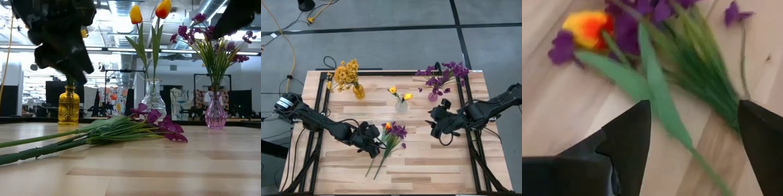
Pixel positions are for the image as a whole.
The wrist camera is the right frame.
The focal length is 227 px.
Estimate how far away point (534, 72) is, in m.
0.19
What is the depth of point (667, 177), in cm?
18.4
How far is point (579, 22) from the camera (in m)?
0.18
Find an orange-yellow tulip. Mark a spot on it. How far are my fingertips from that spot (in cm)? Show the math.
Where the fingertips would meet: at (695, 111), depth ≈ 11.0 cm
Orange-yellow tulip: at (587, 27), depth ≈ 18.0 cm
Forward = object depth − fingertip depth = 18.0 − 11.0 = 7.0 cm
Right of the fingertips ≈ -7.8 cm
Down from the fingertips ≈ -5.5 cm
Straight-line distance = √(forward² + right² + down²) = √(7.0² + (-7.8)² + (-5.5)²) = 11.8 cm
